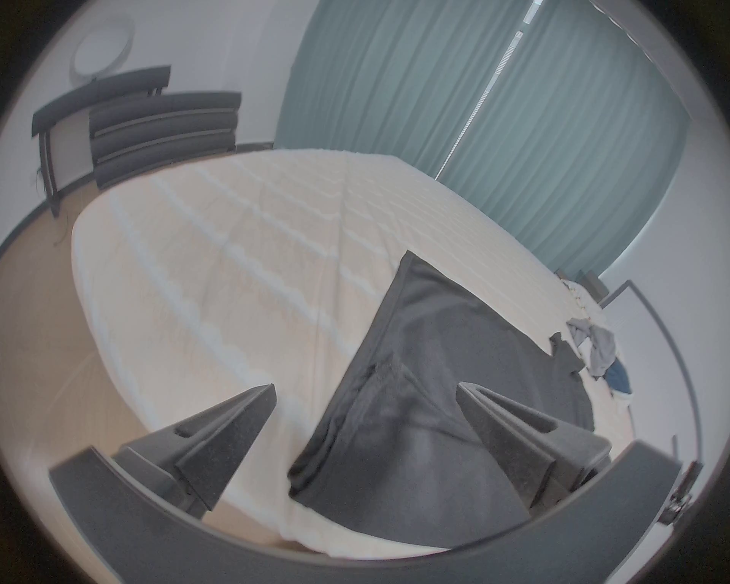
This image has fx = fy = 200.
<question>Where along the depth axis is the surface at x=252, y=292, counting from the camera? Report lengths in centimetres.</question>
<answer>Maybe 16.7 centimetres.</answer>
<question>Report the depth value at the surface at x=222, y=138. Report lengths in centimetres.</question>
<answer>I'd say 122.4 centimetres.</answer>
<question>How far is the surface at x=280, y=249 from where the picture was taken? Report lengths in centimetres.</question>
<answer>About 21.7 centimetres.</answer>
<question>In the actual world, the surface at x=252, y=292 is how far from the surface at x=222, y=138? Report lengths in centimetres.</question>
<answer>Estimated: 206.5 centimetres.</answer>
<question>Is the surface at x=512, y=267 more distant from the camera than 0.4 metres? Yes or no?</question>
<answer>Yes</answer>
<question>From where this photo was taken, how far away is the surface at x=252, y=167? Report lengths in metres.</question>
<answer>About 0.326 metres from the camera.</answer>
